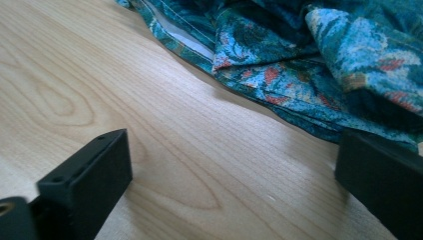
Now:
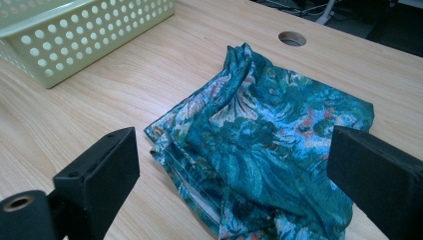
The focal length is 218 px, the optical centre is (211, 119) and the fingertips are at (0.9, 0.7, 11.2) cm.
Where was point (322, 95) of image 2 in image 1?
out of view
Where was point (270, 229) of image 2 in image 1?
[296, 62]
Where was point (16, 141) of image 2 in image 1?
out of view
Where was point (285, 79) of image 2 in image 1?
out of view
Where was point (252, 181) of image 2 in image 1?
out of view
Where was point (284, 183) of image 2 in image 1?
out of view
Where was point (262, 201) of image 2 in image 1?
out of view
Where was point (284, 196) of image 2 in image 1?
out of view
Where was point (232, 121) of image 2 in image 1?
out of view
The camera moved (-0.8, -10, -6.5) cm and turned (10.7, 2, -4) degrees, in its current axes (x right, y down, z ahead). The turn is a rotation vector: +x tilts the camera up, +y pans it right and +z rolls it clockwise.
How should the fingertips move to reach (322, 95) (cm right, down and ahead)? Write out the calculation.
Same point in image 1: out of view, so can't triangulate
Depth ≈ 27.1 cm
Right of the camera ≈ 14.0 cm
Down from the camera ≈ -3.1 cm
From the fingertips = (right, down, depth) - fingertips = (14.0, -3.1, 27.1) - (0.9, 0.7, 11.2) = (13.1, -3.8, 15.9) cm
Between the fingers? no
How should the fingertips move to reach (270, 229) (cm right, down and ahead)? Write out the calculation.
Same point in image 1: (296, 62)
Lens distortion: small
With the camera's turn undone = (296, 62) rotated by (-10.7, -2, 4) degrees = (287, 110)
Parallax in y = 110 - 229 = -119 px
Pixels from centre = 110 - 119 = -9 px
Depth = (focal length · move down - pixels from centre · move ahead) / parallax = (218 · (-10) - (-9) · (-6.5)) / (-119) = (-2180 - 58.5) / (-119) = -2238.5 / (-119) = 18.8 cm
Right of the camera = (x - centre x) · depth / focal length = (270 - 211) · 18.8 / 218 = 5.1 cm
Down from the camera = (y - centre y) · depth / focal length = (229 - 119) · 18.8 / 218 = 9.5 cm
From the fingertips = (right, down, depth) - fingertips = (5.1, 9.5, 18.8) - (0.9, 0.7, 11.2) = (4.2, 8.8, 7.6) cm
Between the fingers? no
